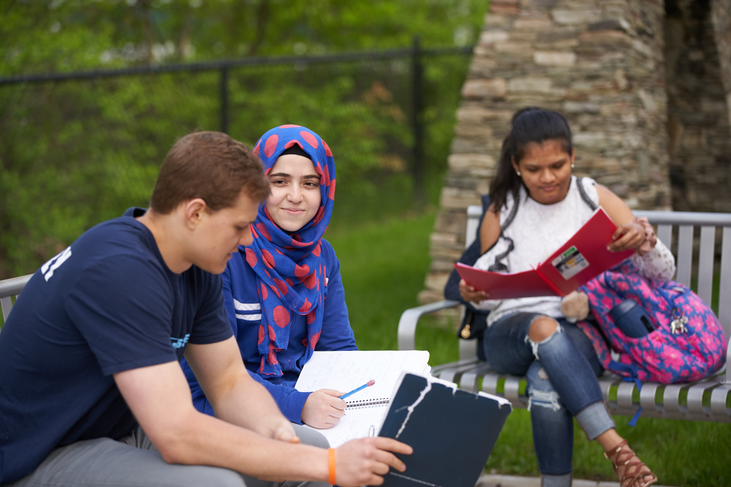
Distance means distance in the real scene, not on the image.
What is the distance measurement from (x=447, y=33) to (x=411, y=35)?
0.85 m

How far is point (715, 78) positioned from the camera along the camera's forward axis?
6074 mm

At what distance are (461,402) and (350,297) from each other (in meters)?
4.80

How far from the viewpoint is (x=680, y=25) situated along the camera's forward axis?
5.89 metres

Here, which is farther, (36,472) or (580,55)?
(580,55)

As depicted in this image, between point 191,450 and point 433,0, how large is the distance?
53.5 feet

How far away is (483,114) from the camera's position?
5379mm

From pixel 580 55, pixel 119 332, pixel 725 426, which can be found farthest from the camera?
pixel 580 55

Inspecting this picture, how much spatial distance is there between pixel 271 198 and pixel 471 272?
0.86 m

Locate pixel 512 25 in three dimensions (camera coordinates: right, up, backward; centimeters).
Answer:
(112, 166, -530)

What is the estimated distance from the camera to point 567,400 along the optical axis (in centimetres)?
261

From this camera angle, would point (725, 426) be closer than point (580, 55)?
Yes

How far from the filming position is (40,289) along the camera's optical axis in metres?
1.64

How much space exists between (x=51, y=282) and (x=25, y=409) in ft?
1.03

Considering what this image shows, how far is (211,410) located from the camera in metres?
2.19

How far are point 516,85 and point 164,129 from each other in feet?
15.4

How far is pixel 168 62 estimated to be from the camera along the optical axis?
11828 millimetres

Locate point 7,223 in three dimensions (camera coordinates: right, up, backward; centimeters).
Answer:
(-354, 20, -688)

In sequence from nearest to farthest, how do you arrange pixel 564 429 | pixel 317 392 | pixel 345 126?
pixel 317 392
pixel 564 429
pixel 345 126

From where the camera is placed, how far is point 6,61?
755 cm

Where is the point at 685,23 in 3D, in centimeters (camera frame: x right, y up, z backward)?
(269, 185, -583)

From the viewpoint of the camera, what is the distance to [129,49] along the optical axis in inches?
468

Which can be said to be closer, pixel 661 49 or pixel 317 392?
pixel 317 392
